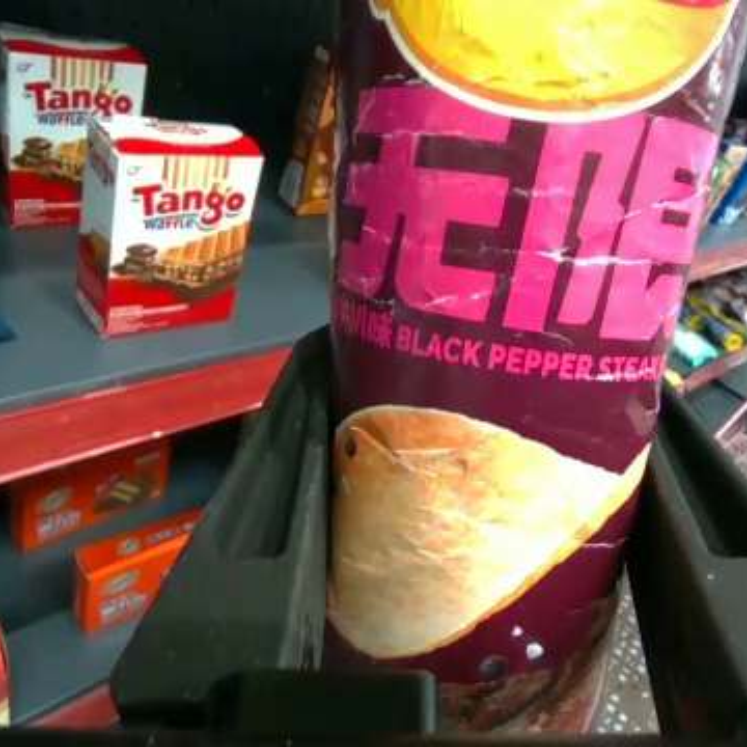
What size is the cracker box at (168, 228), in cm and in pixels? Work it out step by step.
Actual size ≈ 14.3 cm
Edge pixels: (159, 329), (178, 123)
Size in the image = sqrt((178 - 159)^2 + (329 - 123)^2) = 207 px
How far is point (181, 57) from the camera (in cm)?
63.5
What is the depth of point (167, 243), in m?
0.444
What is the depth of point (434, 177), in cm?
7.8
